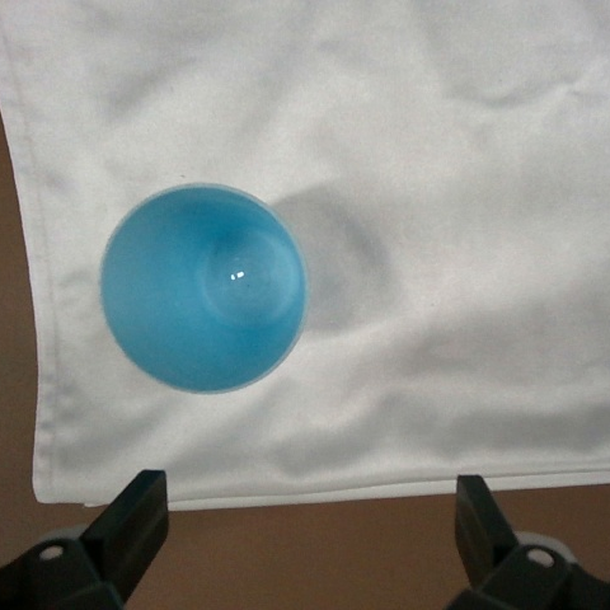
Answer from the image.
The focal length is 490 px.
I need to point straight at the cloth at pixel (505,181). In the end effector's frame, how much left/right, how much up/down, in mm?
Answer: 93 millimeters right; 120 millimeters up
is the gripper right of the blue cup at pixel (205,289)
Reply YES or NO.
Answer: YES
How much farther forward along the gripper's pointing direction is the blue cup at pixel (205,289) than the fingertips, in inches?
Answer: 3.9 inches
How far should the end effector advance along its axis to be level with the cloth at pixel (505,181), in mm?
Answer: 97 millimeters
